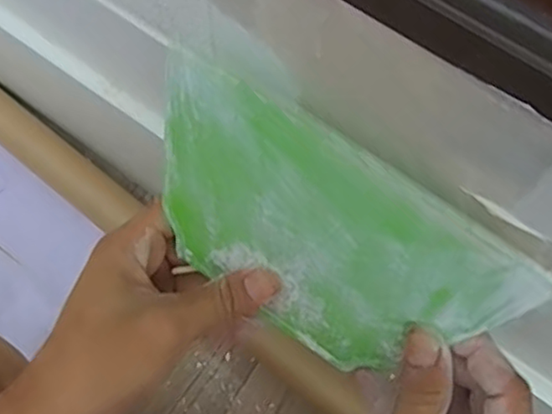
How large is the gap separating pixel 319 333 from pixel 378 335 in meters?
0.033

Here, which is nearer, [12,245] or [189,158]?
[189,158]

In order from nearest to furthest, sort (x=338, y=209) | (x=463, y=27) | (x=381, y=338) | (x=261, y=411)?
(x=463, y=27) → (x=338, y=209) → (x=381, y=338) → (x=261, y=411)

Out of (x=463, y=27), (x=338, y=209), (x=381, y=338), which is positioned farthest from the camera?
(x=381, y=338)

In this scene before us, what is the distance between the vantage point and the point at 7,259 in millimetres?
579

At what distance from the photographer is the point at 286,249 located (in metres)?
0.298

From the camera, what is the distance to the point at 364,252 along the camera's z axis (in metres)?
0.273

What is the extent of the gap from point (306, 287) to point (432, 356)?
66mm

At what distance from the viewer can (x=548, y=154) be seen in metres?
0.203

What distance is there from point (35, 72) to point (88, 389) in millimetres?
952

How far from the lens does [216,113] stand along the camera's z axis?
26.7 cm

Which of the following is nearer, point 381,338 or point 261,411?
point 381,338

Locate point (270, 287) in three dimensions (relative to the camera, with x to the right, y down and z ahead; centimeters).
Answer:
(-0.3, 3.9, 30.9)

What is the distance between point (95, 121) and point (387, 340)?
0.946 m

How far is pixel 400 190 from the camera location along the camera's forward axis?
24.7 cm

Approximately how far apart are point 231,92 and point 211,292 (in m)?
0.103

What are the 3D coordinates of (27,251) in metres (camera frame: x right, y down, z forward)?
(-0.227, 0.041, 0.577)

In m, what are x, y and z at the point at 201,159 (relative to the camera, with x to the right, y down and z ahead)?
(-0.033, -0.021, 0.287)

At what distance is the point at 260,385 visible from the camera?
1.775ft

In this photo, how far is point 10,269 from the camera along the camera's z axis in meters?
0.575

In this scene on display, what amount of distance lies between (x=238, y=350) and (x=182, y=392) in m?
0.058

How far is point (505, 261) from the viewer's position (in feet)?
0.787

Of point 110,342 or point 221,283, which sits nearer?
point 110,342
